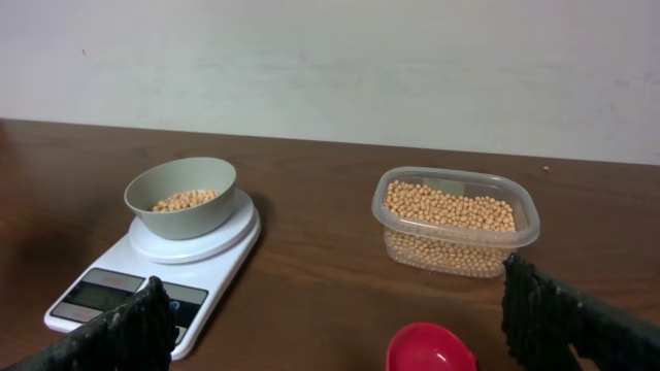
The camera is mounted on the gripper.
Would the bowl at (196, 173) make it through a 8 in-wide passage? Return a boolean. true
Which one is more distant from the lens: the scale or the bowl at (196, 173)? the bowl
For the log: distance between the bowl at (196, 173) and the scoop at (425, 349)? roughly 12.8 in
